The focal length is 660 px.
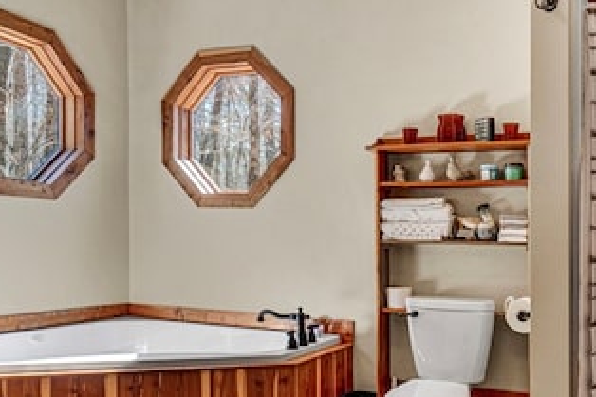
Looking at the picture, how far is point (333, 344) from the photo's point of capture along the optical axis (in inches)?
136

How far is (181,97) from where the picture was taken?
432cm

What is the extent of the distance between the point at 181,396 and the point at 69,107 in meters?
2.05

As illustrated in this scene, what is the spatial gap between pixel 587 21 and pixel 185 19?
276cm

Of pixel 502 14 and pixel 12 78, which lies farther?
pixel 12 78

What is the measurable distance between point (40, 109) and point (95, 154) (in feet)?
1.26

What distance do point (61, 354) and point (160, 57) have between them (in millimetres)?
1891

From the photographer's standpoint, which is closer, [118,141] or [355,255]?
[355,255]

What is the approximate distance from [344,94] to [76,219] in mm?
1752

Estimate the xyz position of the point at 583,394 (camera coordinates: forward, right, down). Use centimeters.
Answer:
(211, 98, 67)

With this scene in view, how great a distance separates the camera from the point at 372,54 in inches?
145

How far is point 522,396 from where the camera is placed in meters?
3.12

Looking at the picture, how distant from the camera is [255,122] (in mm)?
4170

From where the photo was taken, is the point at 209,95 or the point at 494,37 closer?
the point at 494,37

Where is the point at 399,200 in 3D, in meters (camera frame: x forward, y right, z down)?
(3.41, 0.54, 0.01)

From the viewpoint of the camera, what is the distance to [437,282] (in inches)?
134

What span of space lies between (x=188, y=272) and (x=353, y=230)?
1.17 metres

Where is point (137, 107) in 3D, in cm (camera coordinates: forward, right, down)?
(448, -100, -58)

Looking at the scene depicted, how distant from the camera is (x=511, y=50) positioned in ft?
10.8

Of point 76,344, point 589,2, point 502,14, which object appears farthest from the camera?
point 76,344

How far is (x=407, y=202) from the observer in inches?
132

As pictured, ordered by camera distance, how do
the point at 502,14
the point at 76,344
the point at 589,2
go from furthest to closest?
1. the point at 76,344
2. the point at 502,14
3. the point at 589,2

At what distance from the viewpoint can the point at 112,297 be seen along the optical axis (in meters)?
4.34
